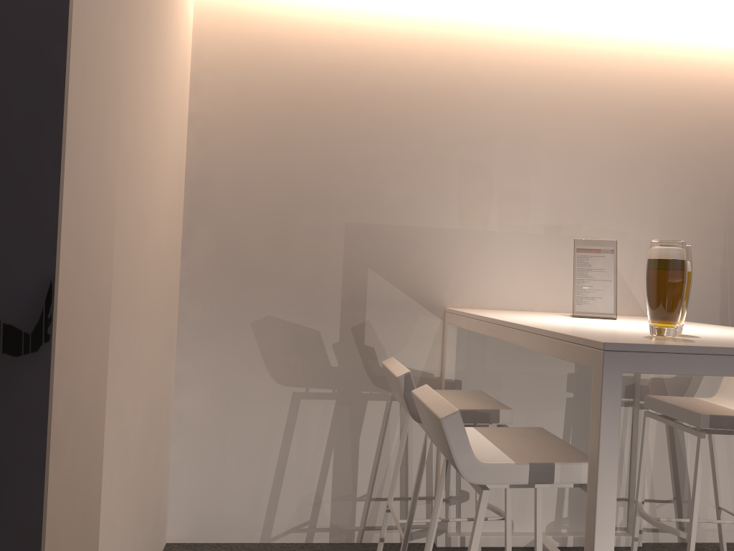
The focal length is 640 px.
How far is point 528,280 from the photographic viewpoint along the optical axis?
9.83ft

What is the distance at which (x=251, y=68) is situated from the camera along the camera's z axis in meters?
2.84

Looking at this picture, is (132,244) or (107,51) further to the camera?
(132,244)

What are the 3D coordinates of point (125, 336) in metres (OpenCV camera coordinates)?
(-0.73, 0.18, 1.91)

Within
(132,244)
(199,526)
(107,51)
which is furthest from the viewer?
(199,526)

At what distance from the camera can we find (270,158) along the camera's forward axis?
2850 mm

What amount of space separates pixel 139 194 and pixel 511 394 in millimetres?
1893

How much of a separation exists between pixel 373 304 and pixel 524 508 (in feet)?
3.94

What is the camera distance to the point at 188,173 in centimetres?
281

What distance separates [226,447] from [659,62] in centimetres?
272

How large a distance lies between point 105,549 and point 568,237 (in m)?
2.30

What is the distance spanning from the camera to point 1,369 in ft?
4.27

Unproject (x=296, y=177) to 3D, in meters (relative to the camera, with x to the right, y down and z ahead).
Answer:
(-0.32, -0.44, 2.86)

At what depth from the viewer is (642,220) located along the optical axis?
306 centimetres

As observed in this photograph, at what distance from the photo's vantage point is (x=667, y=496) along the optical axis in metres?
3.08

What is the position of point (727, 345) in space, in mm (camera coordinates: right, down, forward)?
(879, 170, 1548)

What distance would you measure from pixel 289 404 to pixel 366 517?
0.63 m

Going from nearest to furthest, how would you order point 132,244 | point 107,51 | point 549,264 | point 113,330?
1. point 107,51
2. point 113,330
3. point 132,244
4. point 549,264

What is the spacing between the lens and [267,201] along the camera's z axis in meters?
2.85

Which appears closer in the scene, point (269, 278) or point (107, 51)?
point (107, 51)

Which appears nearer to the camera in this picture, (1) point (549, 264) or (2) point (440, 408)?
(2) point (440, 408)

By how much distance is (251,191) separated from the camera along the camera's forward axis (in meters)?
2.84

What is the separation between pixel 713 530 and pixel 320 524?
1924mm
